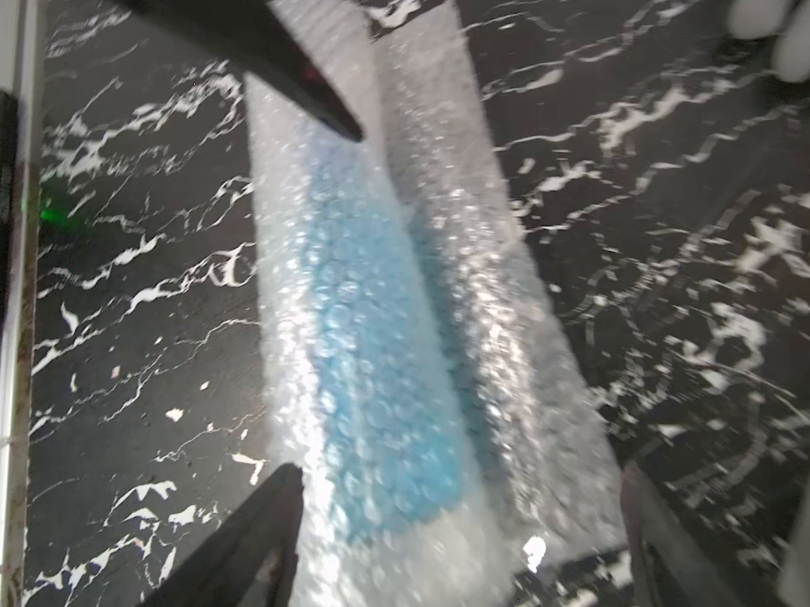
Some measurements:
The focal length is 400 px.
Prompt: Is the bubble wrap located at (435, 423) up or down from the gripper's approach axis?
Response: down

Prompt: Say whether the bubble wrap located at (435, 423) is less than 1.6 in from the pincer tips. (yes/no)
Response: no

